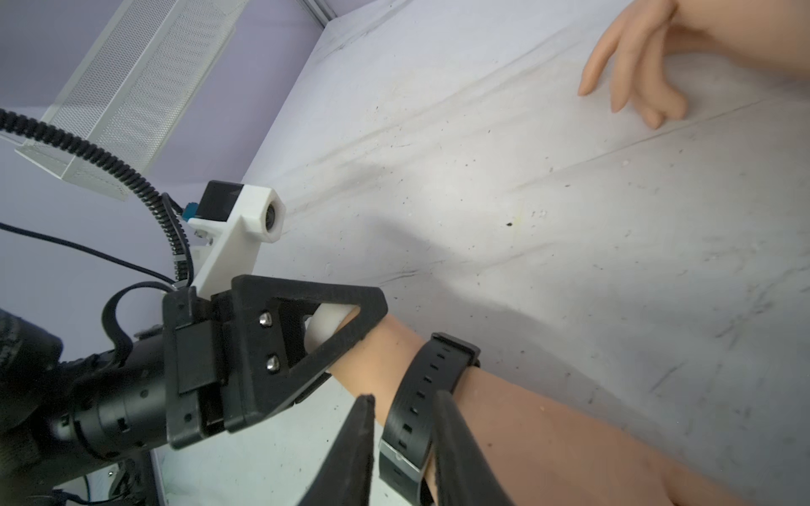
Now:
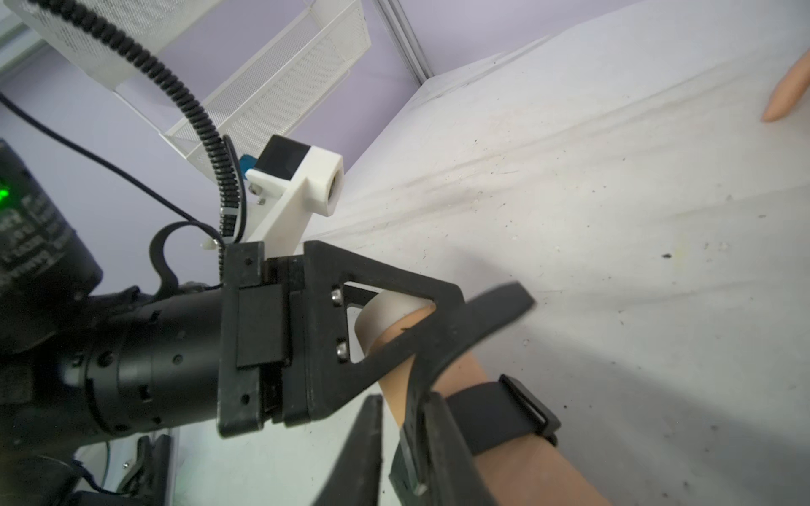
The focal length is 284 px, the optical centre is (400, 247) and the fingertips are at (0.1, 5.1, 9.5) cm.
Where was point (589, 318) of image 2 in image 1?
[459, 282]
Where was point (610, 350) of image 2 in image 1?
[470, 306]
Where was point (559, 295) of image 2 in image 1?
[440, 265]
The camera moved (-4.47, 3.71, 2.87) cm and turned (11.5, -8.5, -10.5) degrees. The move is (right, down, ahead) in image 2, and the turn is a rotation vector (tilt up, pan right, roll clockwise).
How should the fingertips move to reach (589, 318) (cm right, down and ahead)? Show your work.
In image 1: (459, 282)
Lens distortion: small
Corrected for the turn = (459, 282) rotated by (-11.5, 8.5, 10.5) degrees = (495, 360)
Shift in x = 495 - 589 = -94 px
Pixels from centre = 495 - 400 = 95 px
Depth = (focal length × move right - pixels from centre × move ahead) / shift = (284 × (-4.47) - 95 × 2.87) / (-94) = (-1269.48 - 272.65) / (-94) = -1542.13 / (-94) = 16.4 cm
Right of the camera ≈ 11.0 cm
Down from the camera ≈ 3.8 cm
Offset = (right, down, depth) - fingertips = (11.0, 3.8, 16.4) - (0.1, 5.1, 9.5) = (10.9, -1.3, 6.9) cm
If I closed now, would that point be between the fingertips? no
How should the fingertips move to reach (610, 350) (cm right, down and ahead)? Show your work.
In image 1: (470, 306)
Lens distortion: small
Corrected for the turn = (470, 306) rotated by (-11.5, 8.5, 10.5) degrees = (504, 391)
Shift in x = 504 - 610 = -106 px
Pixels from centre = 504 - 400 = 104 px
Depth = (focal length × move right - pixels from centre × move ahead) / shift = (284 × (-4.47) - 104 × 2.87) / (-106) = (-1269.48 - 298.48) / (-106) = -1567.96 / (-106) = 14.8 cm
Right of the camera ≈ 11.0 cm
Down from the camera ≈ 5.0 cm
Offset = (right, down, depth) - fingertips = (11.0, 5.0, 14.8) - (0.1, 5.1, 9.5) = (10.9, -0.1, 5.3) cm
If I closed now, would that point be between the fingertips? no
